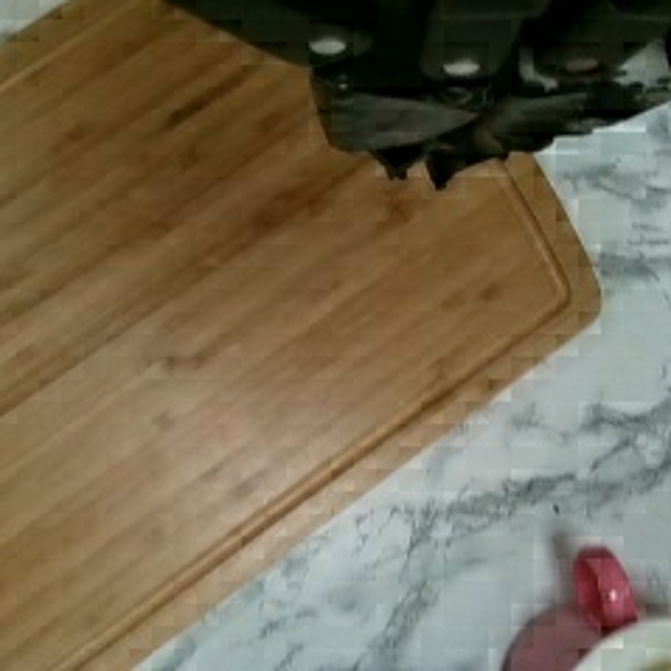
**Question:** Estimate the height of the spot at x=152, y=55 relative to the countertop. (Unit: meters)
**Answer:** The spot at x=152, y=55 is 0.017 meters above the countertop.

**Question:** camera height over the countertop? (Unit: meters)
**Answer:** The camera is 0.453 meters above the countertop.

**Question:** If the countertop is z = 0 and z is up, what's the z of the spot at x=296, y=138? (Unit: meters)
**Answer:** Measured up from the countertop, the spot at x=296, y=138 is at 0.017 meters.

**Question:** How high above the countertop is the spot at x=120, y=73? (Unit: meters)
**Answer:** The spot at x=120, y=73 is 0.017 meters above the countertop.

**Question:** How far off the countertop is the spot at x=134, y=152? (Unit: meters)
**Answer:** The spot at x=134, y=152 is 0.017 meters above the countertop.

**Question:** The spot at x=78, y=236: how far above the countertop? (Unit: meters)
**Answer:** Relative to the countertop, the height of the spot at x=78, y=236 is 0.016 meters.

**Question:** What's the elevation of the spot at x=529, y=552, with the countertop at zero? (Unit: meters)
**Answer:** The spot at x=529, y=552 is 0.000 meters above the countertop.

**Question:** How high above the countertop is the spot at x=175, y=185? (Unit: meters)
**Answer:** The spot at x=175, y=185 is 0.017 meters above the countertop.

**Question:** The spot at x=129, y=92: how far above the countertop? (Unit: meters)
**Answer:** Measured up from the countertop, the spot at x=129, y=92 is at 0.017 meters.

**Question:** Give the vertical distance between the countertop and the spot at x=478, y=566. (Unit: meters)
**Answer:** Measured up from the countertop, the spot at x=478, y=566 is at 0.000 meters.

